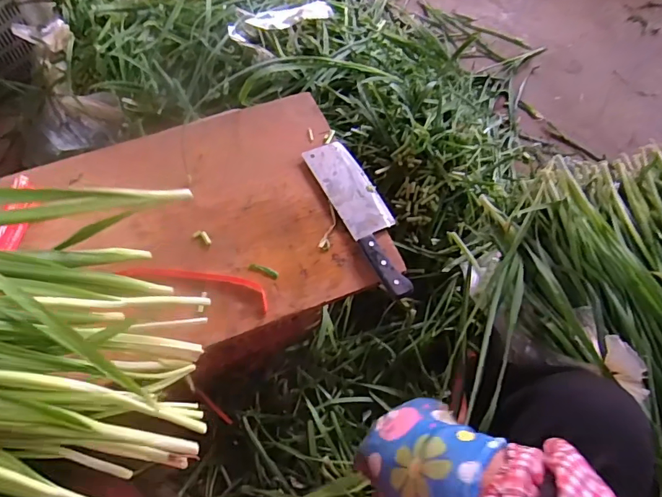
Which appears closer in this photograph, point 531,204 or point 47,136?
point 531,204

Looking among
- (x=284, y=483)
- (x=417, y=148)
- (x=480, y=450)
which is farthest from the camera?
(x=417, y=148)

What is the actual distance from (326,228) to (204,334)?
221mm

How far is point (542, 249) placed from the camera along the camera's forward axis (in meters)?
0.60

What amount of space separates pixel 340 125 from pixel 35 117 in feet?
2.19

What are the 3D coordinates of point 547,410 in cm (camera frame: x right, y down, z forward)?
(19.8, 14.8, 42.6)

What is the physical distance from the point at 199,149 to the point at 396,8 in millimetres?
1002

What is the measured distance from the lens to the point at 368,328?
86.5cm

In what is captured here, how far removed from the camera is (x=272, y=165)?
0.73 metres

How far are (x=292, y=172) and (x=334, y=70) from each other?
0.35 meters

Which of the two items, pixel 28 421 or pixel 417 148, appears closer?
pixel 28 421

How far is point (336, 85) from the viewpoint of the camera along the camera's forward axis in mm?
952

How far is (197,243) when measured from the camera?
0.65m

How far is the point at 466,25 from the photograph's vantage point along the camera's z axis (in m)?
1.42

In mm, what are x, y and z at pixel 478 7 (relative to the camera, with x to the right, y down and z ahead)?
(478, -781, 1510)

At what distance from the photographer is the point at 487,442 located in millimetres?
328

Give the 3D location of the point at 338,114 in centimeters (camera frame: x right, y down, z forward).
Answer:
(1.4, -26.0, 90.7)

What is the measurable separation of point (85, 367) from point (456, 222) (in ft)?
2.38

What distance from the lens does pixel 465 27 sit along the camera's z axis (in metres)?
1.42

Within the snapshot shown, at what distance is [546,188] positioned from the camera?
63.0 centimetres

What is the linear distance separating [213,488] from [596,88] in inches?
53.95

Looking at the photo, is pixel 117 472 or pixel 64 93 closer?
pixel 117 472

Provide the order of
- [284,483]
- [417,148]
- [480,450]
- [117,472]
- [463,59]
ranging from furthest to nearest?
[463,59] → [417,148] → [284,483] → [117,472] → [480,450]
